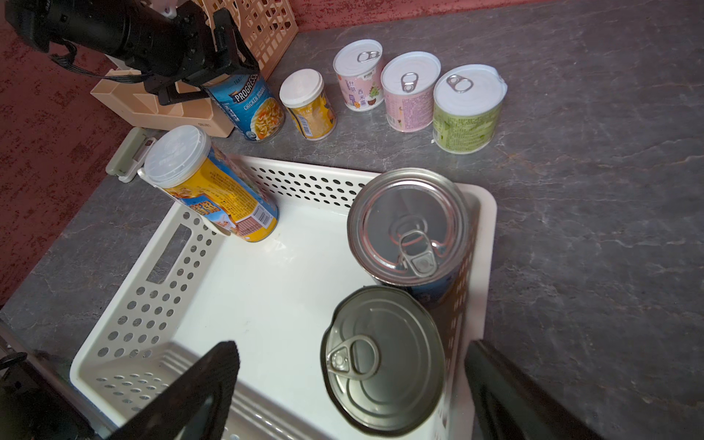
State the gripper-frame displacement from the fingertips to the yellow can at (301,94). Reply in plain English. To land the fingertips on the yellow can at (301,94), translate the gripper 6.6 cm to the left, 7.6 cm up and 31.4 cm forward.
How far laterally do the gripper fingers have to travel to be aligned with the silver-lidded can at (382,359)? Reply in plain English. Centering the tool tip on the silver-lidded can at (382,359) calls for a sideways translation of 2.0 cm to the right.
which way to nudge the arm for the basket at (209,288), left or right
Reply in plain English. With the gripper as reference, the basket at (209,288) sits to the left.
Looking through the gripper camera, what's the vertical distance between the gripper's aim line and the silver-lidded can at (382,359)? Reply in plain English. In the eye-in-hand camera, the up/down gap between the gripper's aim and the silver-lidded can at (382,359) is 4.9 cm down.
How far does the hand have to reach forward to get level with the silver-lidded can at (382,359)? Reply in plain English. The approach depth from the fingertips to the silver-lidded can at (382,359) is about 3.3 cm.
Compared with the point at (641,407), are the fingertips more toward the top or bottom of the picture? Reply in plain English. The fingertips are closer to the top edge than the point at (641,407).
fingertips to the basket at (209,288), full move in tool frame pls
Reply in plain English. In the end effector's own frame, reaching the basket at (209,288) takes a move of 18.7 cm to the left, 13.9 cm down and 19.0 cm forward.
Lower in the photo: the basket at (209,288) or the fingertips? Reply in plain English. In the photo, the fingertips appear lower than the basket at (209,288).
